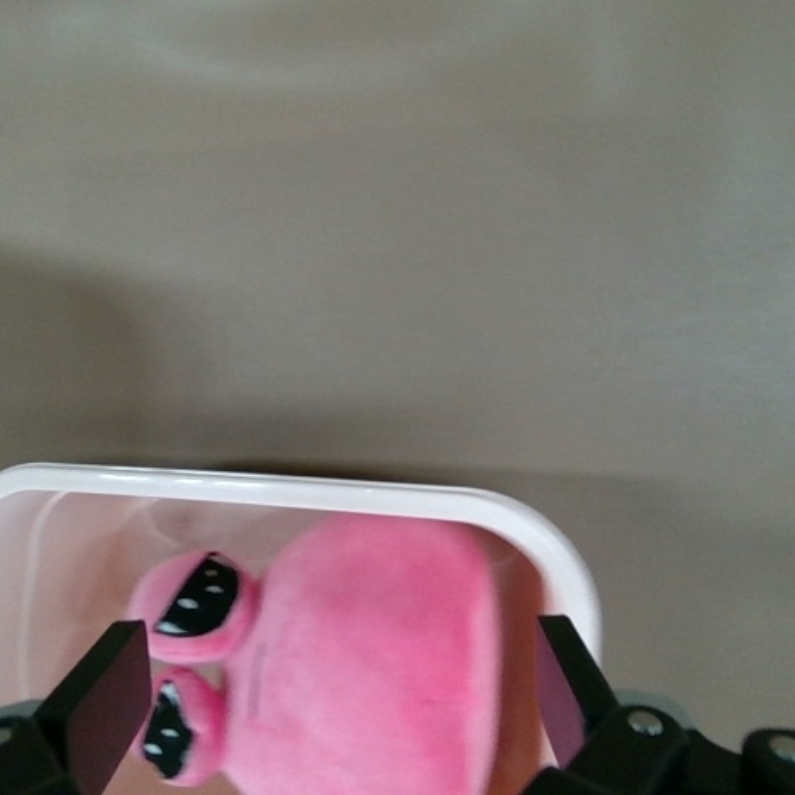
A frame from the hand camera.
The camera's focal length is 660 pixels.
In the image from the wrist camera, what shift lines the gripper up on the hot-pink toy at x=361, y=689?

Right 0 mm, then down 92 mm.

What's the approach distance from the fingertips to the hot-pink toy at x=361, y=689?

Roughly 126 mm.

